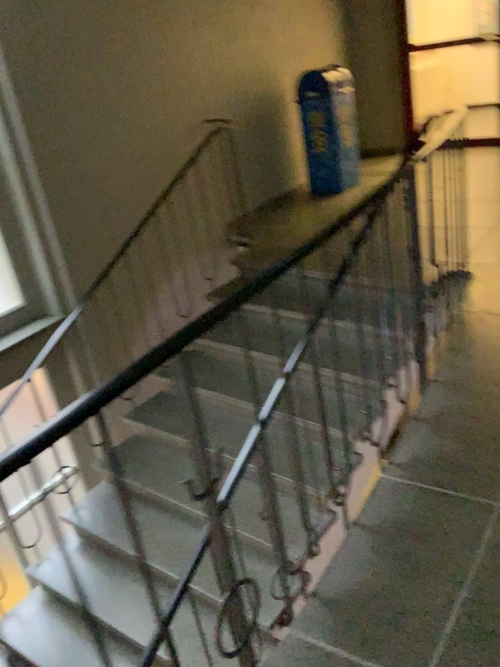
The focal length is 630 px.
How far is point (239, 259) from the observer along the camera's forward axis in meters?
4.68

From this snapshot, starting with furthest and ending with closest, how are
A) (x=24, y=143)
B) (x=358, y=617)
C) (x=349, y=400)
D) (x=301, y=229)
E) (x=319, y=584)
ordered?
(x=301, y=229) → (x=24, y=143) → (x=349, y=400) → (x=319, y=584) → (x=358, y=617)

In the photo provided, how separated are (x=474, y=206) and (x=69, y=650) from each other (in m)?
3.91

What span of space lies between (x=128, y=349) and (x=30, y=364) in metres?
0.66

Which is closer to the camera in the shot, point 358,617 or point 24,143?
point 358,617

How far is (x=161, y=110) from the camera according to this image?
15.2 feet

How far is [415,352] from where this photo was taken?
2.66 m

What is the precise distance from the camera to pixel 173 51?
4663mm

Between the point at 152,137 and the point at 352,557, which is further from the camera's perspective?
the point at 152,137

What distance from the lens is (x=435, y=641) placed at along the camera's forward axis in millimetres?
1566

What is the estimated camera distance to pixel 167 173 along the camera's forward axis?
15.6 feet

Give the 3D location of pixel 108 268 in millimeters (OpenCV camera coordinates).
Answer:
(-981, -448, 4348)

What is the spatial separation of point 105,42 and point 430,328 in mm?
2842

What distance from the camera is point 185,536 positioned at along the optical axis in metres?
3.38

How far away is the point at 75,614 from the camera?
348 centimetres

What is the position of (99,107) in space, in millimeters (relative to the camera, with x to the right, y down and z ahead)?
(-997, -1492, 4129)

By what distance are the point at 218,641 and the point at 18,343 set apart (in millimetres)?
2141

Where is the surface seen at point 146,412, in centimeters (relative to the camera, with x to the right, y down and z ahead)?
(-67, 51, 409)

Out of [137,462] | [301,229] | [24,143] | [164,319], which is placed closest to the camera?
[24,143]

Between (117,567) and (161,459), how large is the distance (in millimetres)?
659

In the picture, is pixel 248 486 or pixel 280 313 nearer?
pixel 248 486

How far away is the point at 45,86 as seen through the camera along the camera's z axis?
12.4 ft

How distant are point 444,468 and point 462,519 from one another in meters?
0.25
